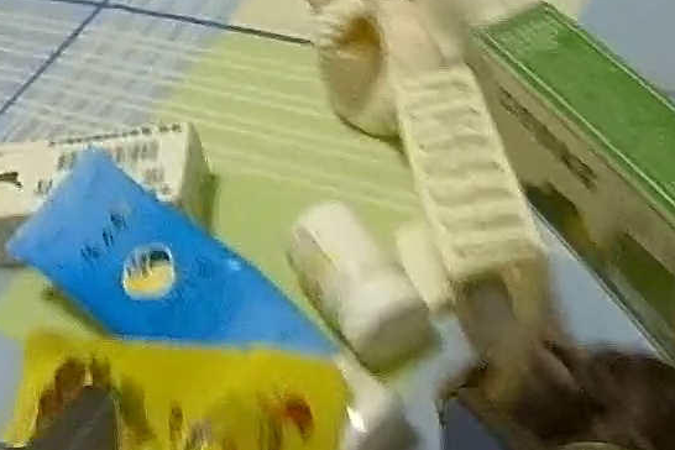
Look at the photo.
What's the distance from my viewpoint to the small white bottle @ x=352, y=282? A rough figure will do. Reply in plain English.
Around 0.26m.
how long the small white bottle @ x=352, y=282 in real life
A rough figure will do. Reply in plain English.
Approximately 0.05m.
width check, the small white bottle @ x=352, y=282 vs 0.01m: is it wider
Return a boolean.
True
